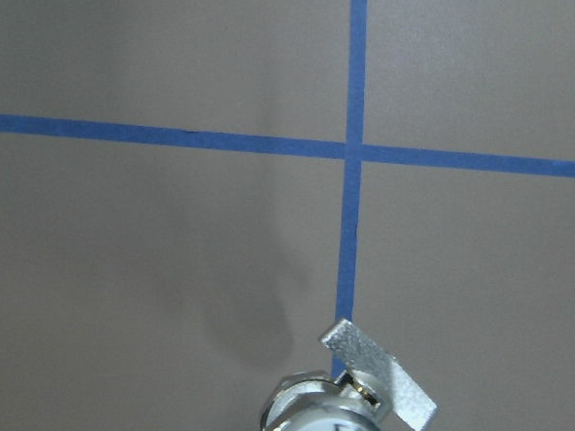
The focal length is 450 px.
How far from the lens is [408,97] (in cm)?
26.9

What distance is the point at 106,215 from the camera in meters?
0.25

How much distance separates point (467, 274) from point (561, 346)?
2.77 inches

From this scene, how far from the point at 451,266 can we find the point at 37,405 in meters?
0.24

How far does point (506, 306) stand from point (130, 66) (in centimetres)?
25.7

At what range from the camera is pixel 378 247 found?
0.26 metres

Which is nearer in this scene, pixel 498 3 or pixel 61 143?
pixel 61 143

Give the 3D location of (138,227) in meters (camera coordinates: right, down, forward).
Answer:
(-0.083, 0.007, 0.253)

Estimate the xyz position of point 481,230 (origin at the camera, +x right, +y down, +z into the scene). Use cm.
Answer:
(11.4, 0.9, 26.5)

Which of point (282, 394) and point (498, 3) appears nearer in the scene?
point (282, 394)

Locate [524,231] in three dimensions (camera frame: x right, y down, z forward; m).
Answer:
(0.140, 0.010, 0.266)

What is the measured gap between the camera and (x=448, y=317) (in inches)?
10.19

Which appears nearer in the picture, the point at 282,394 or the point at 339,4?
the point at 282,394

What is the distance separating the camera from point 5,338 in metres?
0.24

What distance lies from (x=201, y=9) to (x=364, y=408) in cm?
23.0

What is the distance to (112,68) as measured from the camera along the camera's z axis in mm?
259

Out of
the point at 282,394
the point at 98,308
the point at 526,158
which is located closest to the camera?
the point at 282,394

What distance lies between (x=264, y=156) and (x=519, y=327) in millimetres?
179

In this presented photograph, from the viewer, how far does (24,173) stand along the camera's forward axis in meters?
0.25

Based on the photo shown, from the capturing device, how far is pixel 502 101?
0.27 metres

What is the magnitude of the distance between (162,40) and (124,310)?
155 millimetres

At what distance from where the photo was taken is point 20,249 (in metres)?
0.25

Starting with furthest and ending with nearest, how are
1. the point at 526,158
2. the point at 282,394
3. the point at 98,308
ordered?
the point at 526,158 → the point at 98,308 → the point at 282,394
